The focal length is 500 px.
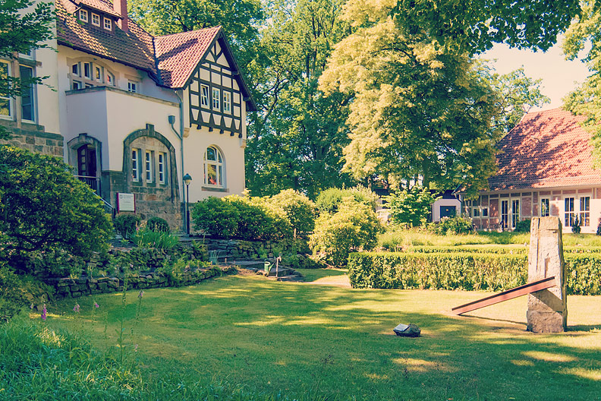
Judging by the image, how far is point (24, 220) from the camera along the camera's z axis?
30.3ft

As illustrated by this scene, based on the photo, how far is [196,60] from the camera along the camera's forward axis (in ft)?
80.7

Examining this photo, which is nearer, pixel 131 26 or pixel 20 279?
pixel 20 279

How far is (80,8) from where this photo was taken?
22000mm

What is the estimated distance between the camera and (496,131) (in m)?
29.3

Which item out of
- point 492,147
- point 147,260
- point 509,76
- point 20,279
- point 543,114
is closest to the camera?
point 20,279

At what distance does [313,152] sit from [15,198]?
29.8m

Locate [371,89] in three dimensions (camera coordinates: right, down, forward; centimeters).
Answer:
(417, -649, 2917)

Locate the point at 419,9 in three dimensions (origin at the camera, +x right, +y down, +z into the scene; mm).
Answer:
(2397, -3852, 10023)

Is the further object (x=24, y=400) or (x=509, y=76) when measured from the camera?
(x=509, y=76)

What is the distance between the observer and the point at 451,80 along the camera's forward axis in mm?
28016

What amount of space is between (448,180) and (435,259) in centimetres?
1658

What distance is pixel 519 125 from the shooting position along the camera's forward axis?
35938 millimetres

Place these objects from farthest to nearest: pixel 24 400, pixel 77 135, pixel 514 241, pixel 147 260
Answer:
pixel 514 241, pixel 77 135, pixel 147 260, pixel 24 400

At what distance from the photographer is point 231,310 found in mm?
9922

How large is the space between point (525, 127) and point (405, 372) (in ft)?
110

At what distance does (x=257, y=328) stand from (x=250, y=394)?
3541 millimetres

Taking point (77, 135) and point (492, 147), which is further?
point (492, 147)

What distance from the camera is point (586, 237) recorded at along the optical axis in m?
24.3

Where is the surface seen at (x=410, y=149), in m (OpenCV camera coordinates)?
(6.33, -2.96, 28.69)

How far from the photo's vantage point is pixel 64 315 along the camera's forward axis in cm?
881

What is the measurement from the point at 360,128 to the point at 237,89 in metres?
7.68

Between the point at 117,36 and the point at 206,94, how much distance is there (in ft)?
16.2
